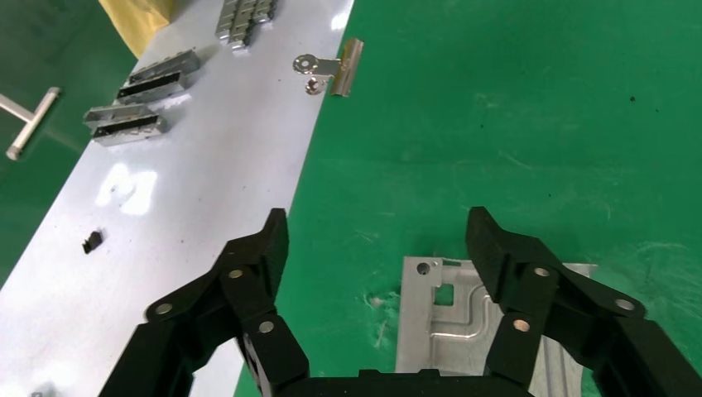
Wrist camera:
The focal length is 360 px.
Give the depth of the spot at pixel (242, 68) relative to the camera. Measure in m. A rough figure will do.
0.56 meters.

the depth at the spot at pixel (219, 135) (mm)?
503 millimeters.

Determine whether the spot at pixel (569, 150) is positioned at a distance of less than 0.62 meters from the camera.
Yes.

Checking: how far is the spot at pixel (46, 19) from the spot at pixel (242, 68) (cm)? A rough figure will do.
234 centimeters.

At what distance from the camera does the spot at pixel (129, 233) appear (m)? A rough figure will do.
0.46 meters.

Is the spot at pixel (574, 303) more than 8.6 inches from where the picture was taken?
No.

